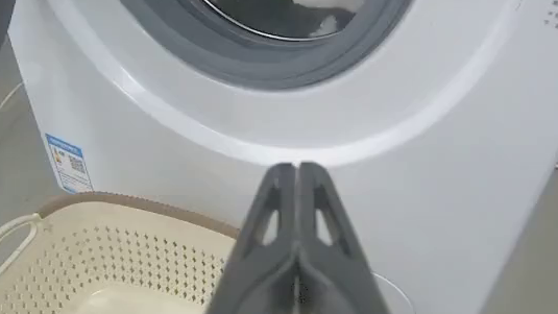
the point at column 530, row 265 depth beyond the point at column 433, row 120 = 33.5cm
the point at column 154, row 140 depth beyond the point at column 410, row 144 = 16.7cm
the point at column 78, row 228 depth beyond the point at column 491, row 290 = 14.0cm
